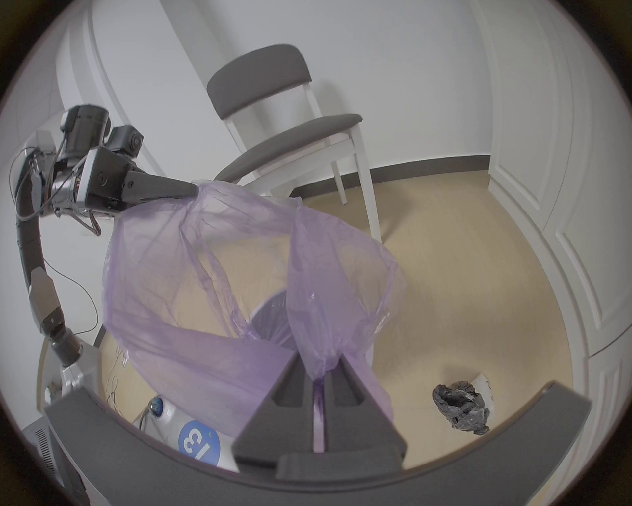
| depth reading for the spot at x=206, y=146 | 634mm |
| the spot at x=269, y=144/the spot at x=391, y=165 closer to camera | the spot at x=269, y=144 |
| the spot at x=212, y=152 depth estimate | 655mm |
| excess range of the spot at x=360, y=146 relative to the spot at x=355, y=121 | 51mm |
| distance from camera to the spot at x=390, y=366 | 344mm |
